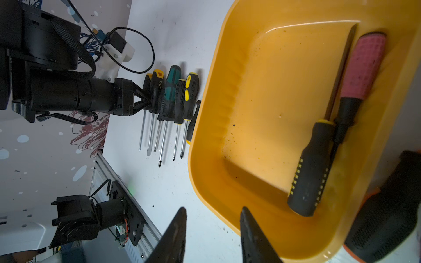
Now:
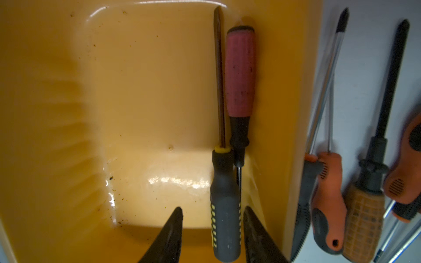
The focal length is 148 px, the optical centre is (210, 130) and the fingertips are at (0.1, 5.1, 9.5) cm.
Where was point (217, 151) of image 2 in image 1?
[320, 121]
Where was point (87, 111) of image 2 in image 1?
[241, 82]
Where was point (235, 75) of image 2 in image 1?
[357, 65]
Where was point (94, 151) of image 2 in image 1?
[234, 105]
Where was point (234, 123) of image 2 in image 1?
[344, 103]
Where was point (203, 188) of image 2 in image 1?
[295, 154]
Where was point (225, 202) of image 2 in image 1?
[315, 159]
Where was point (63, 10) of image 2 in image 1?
[257, 29]
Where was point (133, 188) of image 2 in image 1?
[243, 136]
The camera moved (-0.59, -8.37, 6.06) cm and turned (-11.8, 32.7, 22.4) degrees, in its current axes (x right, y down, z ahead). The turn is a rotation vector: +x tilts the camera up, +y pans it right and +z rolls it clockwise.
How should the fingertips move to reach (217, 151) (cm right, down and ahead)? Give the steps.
Match in image 1: (320, 121)
Lens distortion: small
Corrected for the turn = (320, 121) rotated by (11.8, -32.7, -22.4) degrees = (209, 74)
Disparity in y = 74 − 151 = -77 px
Pixels from centre = 74 − 130 = -56 px
Depth = (focal length × move down − pixels from centre × move ahead) / disparity = (148 × (-8.37) − (-56) × 6.06) / (-77) = (-1238.76 − (-339.36)) / (-77) = -899.4 / (-77) = 11.7 cm
Right of the camera = (x − centre x) × depth / focal length = (217 − 210) × 11.7 / 148 = 0.6 cm
Down from the camera = (y − centre y) × depth / focal length = (151 − 130) × 11.7 / 148 = 1.7 cm
Offset = (right, down, depth) − fingertips = (0.6, 1.7, 11.7) − (0.1, 5.1, 9.5) = (0.5, -3.4, 2.2) cm
Is that point where the fingertips would close? no
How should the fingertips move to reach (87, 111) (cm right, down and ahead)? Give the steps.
Match in image 1: (241, 82)
Lens distortion: small
Corrected for the turn = (241, 82) rotated by (11.8, -32.7, -22.4) degrees = (121, 47)
Disparity in y = 47 − 111 = -64 px
Pixels from centre = 47 − 130 = -83 px
Depth = (focal length × move down − pixels from centre × move ahead) / disparity = (148 × (-8.37) − (-83) × 6.06) / (-64) = (-1238.76 − (-502.98)) / (-64) = -735.78 / (-64) = 11.5 cm
Right of the camera = (x − centre x) × depth / focal length = (87 − 210) × 11.5 / 148 = -9.6 cm
Down from the camera = (y − centre y) × depth / focal length = (111 − 130) × 11.5 / 148 = -1.5 cm
Offset = (right, down, depth) − fingertips = (-9.6, -1.5, 11.5) − (0.1, 5.1, 9.5) = (-9.7, -6.6, 2.0) cm
Is that point where the fingertips would close? no
